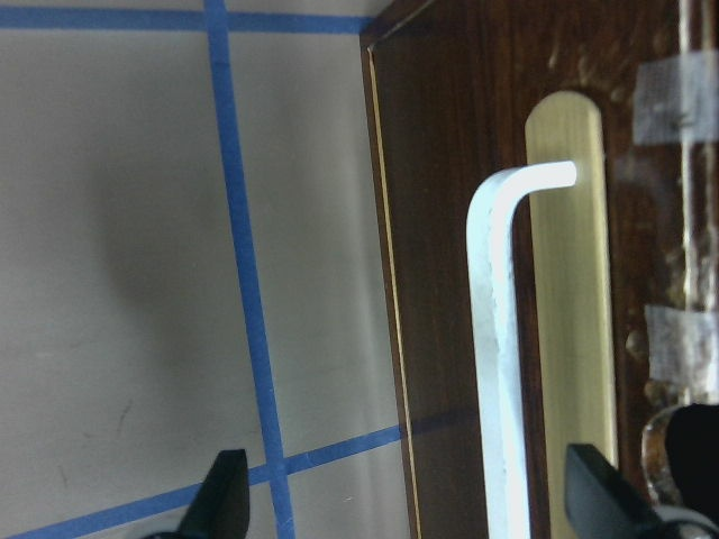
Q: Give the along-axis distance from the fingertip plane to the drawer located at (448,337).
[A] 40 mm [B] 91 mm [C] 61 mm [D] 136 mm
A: B
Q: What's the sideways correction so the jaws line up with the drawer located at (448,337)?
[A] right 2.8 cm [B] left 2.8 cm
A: A
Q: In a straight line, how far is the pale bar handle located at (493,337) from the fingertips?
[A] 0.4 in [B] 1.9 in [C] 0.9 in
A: B
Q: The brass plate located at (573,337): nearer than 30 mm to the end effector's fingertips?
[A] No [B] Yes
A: A
